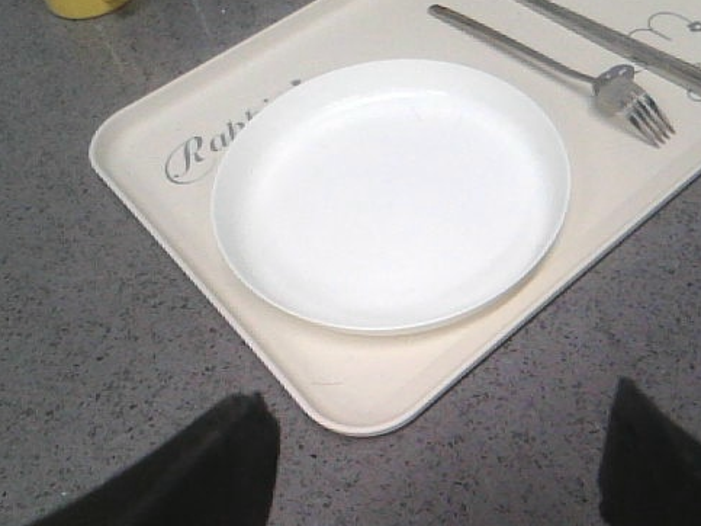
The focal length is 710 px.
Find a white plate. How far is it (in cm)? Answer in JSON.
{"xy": [395, 192], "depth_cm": 38.1}
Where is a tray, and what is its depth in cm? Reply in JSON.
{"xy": [362, 385], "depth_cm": 32.0}
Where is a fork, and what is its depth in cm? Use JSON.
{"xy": [617, 92], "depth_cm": 40.4}
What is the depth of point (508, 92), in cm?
39.6
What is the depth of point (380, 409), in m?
0.31
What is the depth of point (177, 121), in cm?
42.8
